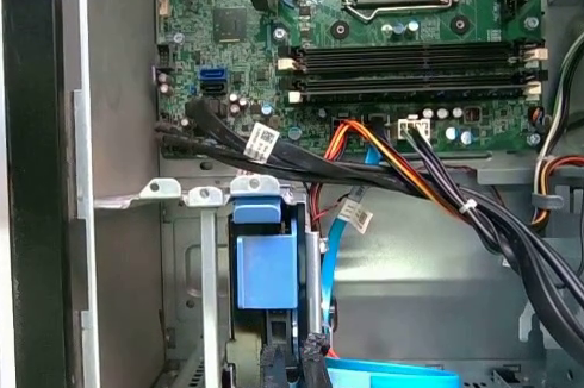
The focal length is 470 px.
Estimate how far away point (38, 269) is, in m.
0.16
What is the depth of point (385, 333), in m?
0.32
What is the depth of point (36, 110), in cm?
15.5
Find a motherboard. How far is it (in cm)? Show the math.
Pixel: (317, 8)
Edges: (157, 22), (541, 22)
Apparent size = 541 - 157 = 384 px
Physical size ~ 24.3 cm
Distance = focal length * physical size / apparent size = 470 * 24.3 / 384 = 29.7 cm
